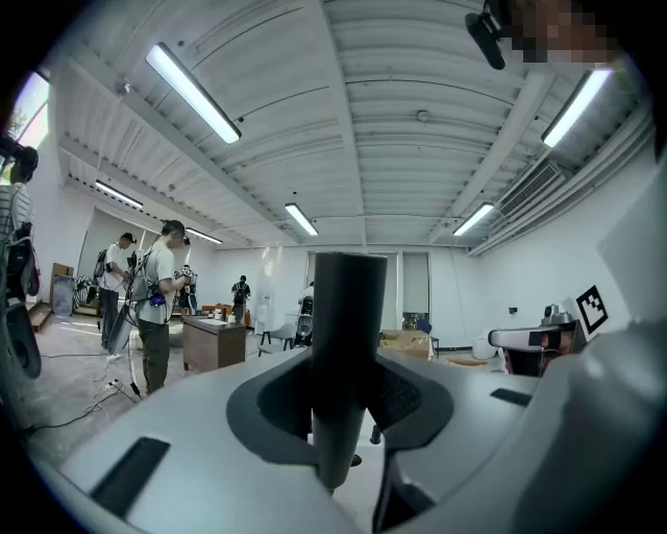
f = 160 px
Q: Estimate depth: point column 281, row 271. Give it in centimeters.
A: Around 454.2 centimeters.
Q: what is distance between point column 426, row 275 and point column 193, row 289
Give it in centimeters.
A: Just about 644.3 centimeters.
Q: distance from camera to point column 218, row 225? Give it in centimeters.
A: Around 361.0 centimeters.
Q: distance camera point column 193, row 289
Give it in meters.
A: Its depth is about 3.513 meters.
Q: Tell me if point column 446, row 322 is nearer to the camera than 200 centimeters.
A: nope
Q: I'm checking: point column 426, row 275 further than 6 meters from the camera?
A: nope
